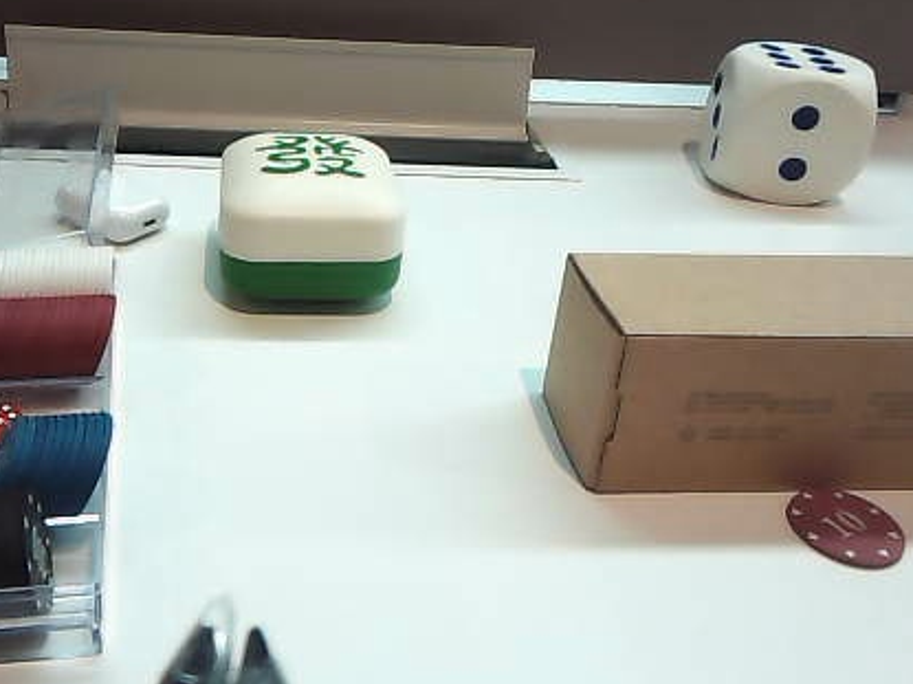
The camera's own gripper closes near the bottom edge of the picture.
[INFO] axial distance tip to the box at (702, 370): 22.3 cm.
[INFO] the box at (702, 370) lateral offset from the fingertips: Right by 13.9 cm.
